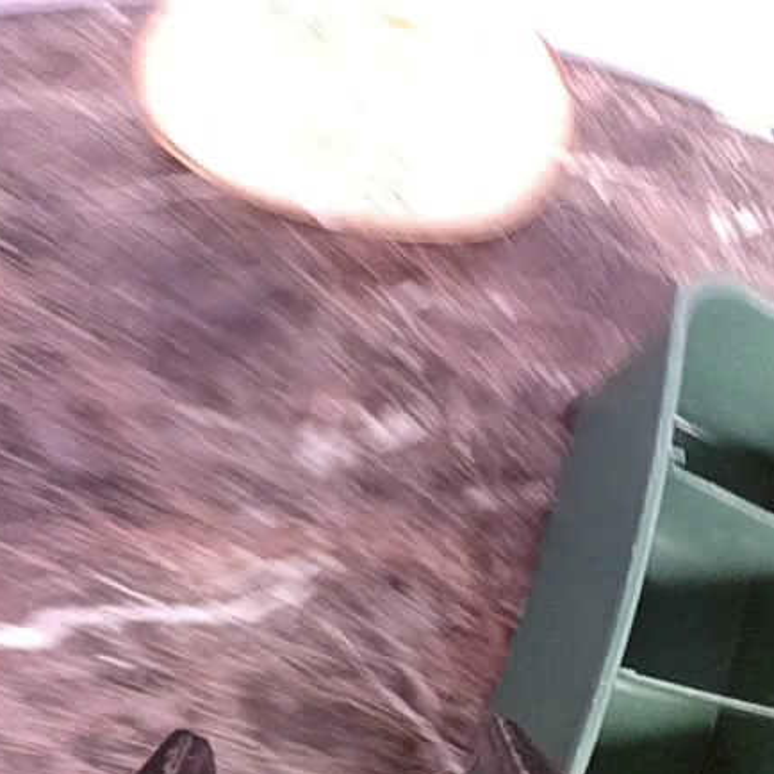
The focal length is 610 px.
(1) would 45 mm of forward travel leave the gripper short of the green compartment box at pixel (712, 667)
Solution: Yes
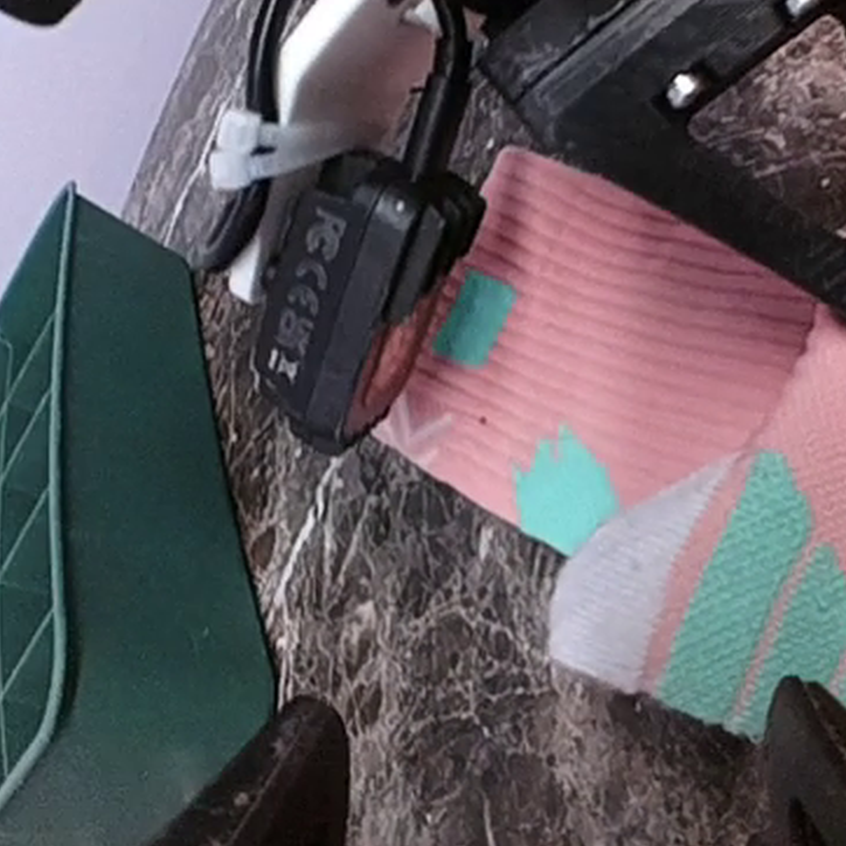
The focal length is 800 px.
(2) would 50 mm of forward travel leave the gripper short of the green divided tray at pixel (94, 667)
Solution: Yes
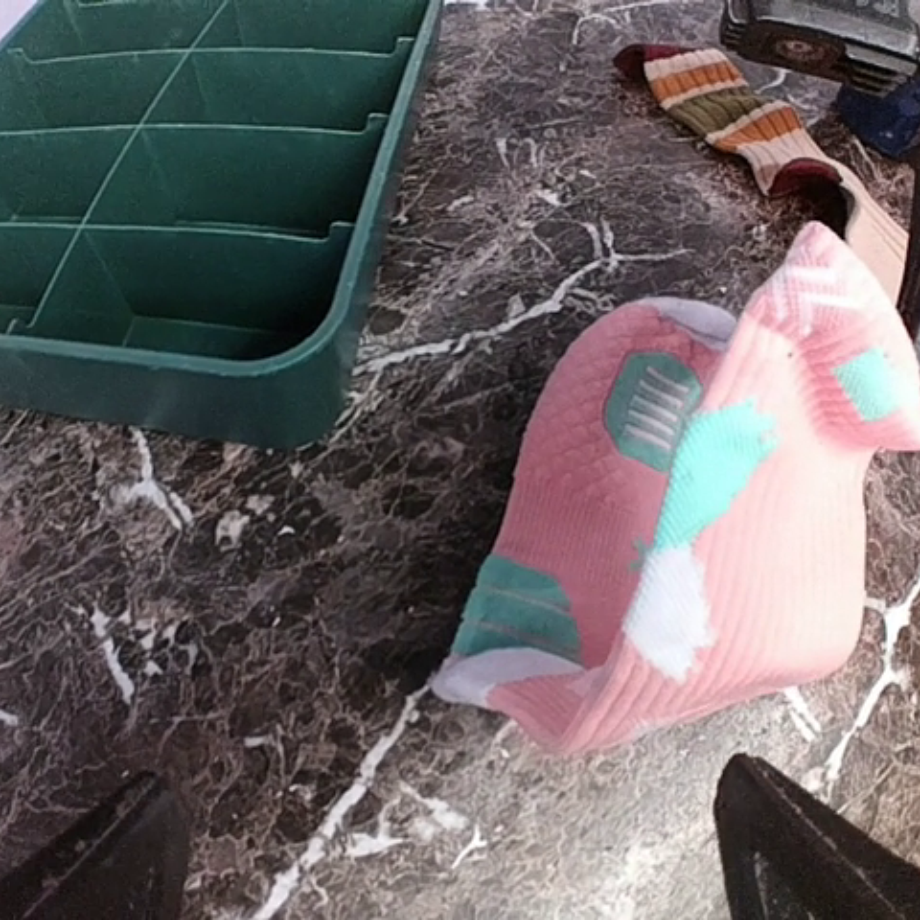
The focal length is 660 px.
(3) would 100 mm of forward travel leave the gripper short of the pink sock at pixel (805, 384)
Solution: No
